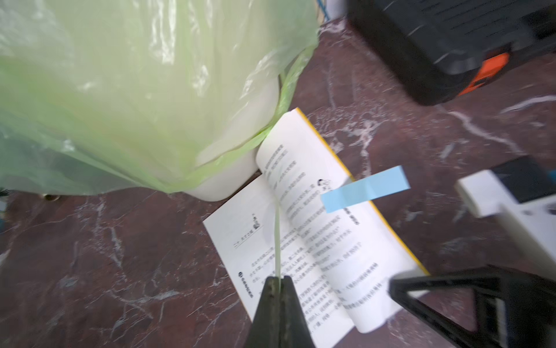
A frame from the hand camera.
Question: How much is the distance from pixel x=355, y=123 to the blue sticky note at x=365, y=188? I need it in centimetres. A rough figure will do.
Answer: 19 centimetres

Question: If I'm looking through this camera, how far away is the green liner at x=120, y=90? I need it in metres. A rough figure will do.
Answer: 0.10 metres

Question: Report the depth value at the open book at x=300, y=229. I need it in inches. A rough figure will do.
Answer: 9 inches

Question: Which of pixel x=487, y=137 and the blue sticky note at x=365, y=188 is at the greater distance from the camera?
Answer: pixel x=487, y=137

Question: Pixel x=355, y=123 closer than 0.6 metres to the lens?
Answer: yep

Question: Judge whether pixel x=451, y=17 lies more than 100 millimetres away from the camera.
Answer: yep

